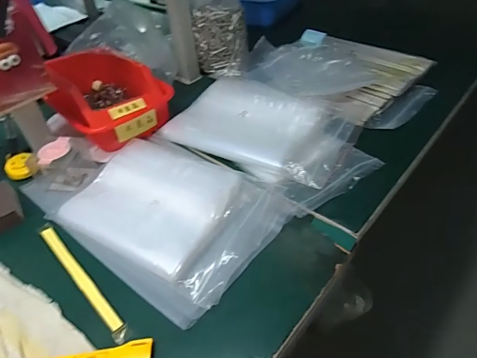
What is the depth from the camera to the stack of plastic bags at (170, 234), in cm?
44.2
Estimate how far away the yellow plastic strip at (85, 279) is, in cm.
39.9
